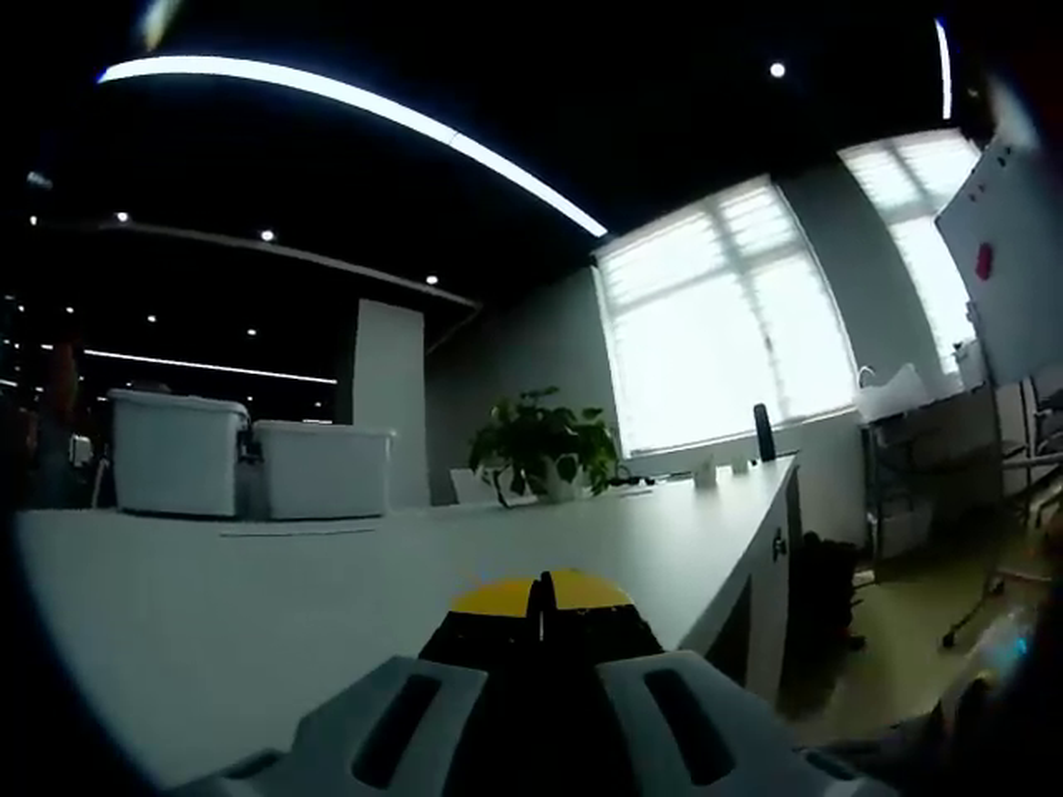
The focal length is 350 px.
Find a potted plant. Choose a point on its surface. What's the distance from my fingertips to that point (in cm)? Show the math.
Where the fingertips would meet: pixel (534, 530), depth ≈ 12.4 cm
Potted plant: pixel (552, 447), depth ≈ 88.9 cm
Ahead = object depth − fingertip depth = 88.9 − 12.4 = 76.5 cm
Right of the fingertips ≈ 3.0 cm
Down from the fingertips ≈ 8.0 cm
Total distance = √(ahead² + right² + down²) = √(76.5² + 3.0² + 8.0²) = 77.0 cm
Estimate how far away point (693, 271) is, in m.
2.187
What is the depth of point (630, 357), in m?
2.451
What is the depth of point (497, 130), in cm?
174.7
